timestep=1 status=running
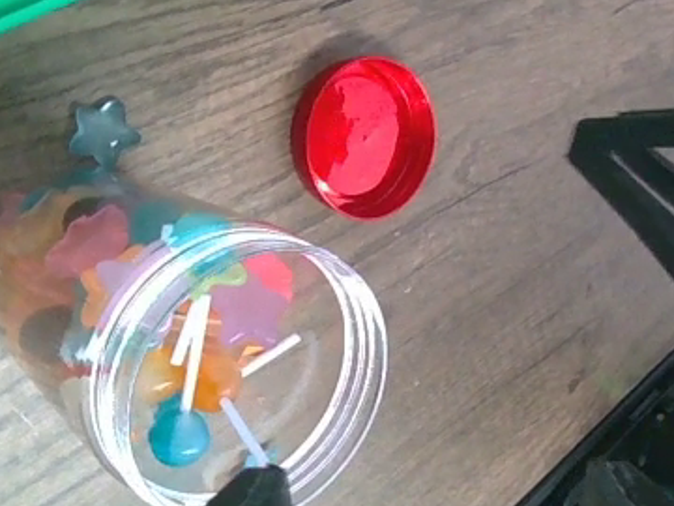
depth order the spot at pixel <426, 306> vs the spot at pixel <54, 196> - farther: spot at pixel <426, 306>
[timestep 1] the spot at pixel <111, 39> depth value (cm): 24.1
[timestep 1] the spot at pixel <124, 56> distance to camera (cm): 24.4
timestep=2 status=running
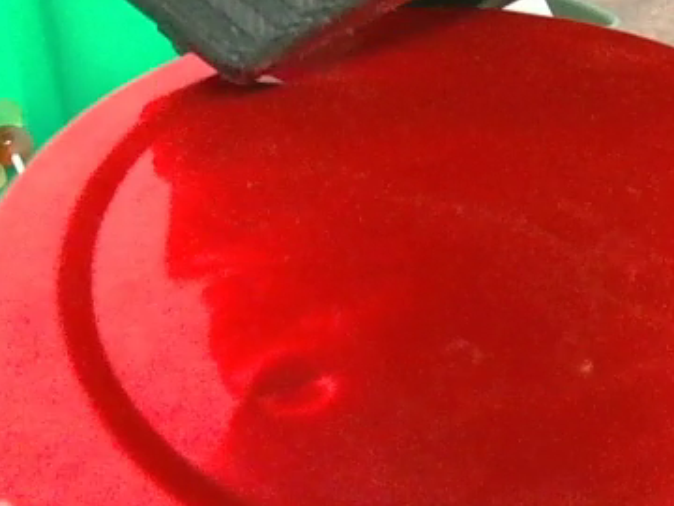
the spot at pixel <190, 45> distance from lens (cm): 5.7
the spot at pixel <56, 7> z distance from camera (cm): 25.0
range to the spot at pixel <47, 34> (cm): 26.1
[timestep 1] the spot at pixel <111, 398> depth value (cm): 15.8
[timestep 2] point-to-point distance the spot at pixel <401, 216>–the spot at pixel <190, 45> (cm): 2.1
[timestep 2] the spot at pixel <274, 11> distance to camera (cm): 5.4
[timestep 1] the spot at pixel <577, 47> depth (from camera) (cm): 37.3
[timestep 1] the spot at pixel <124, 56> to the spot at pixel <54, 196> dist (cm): 5.9
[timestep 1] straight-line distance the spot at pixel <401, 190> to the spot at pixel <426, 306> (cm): 6.4
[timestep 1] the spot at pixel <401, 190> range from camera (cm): 31.3
